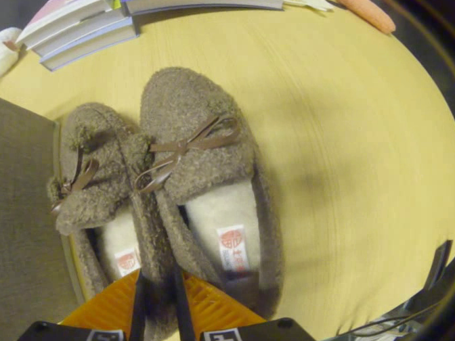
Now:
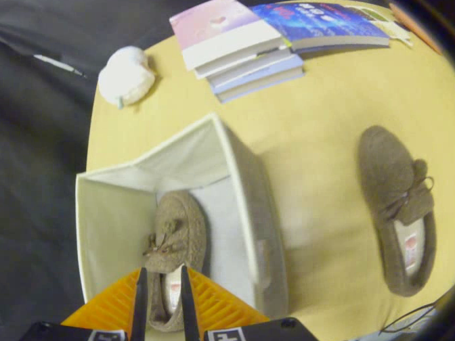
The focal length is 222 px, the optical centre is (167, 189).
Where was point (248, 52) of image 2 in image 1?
[72, 18]
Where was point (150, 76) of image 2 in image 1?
[12, 53]
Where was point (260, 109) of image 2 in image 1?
[78, 74]
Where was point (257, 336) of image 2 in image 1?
on the gripper
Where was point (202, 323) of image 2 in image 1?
on the gripper
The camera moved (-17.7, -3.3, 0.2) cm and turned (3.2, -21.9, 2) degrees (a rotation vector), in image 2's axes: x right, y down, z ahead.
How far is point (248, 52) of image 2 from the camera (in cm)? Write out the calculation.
In image 1: (72, 18)
Lens distortion: too large to triangulate
Estimated depth ≈ 25.0 cm
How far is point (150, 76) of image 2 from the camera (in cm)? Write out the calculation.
In image 1: (12, 53)
Lens distortion: too large to triangulate
Estimated depth ≈ 42.1 cm
